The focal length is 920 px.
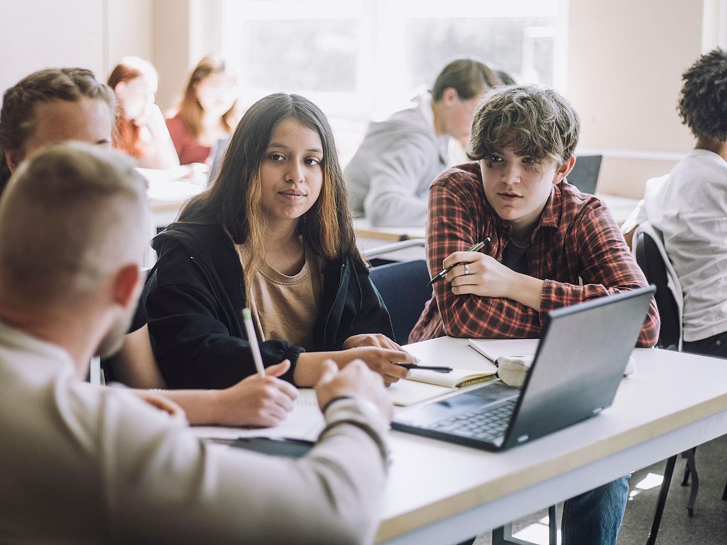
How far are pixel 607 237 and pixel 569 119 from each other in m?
0.28

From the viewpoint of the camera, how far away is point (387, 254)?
10.5 ft

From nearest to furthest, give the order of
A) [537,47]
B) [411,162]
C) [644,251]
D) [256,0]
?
[644,251], [411,162], [537,47], [256,0]

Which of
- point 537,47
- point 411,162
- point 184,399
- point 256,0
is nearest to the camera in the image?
point 184,399

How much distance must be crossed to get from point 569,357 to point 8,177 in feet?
3.20

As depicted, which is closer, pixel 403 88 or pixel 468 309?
pixel 468 309

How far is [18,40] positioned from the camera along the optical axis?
5288 millimetres

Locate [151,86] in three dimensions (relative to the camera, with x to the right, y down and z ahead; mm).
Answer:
(-1133, -994, 4892)

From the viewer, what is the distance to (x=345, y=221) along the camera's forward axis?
1.99 m

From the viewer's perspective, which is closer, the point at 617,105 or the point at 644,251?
the point at 644,251

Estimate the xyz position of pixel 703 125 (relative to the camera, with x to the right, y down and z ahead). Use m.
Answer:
(1.02, -0.44, 2.81)

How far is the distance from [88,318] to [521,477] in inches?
24.8

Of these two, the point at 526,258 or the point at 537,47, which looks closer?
the point at 526,258

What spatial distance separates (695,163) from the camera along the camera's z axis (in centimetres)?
274

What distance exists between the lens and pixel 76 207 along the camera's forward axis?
0.80 metres

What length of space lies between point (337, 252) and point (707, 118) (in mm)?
1424

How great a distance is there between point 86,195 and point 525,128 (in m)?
1.39

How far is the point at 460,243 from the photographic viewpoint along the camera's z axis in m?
2.06

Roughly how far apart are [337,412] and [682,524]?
2.06 metres

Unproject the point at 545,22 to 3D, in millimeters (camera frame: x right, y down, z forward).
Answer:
(964, -1329, 4942)

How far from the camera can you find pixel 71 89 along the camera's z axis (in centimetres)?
154

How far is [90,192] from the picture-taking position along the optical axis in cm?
81

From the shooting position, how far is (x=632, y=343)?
1.42m
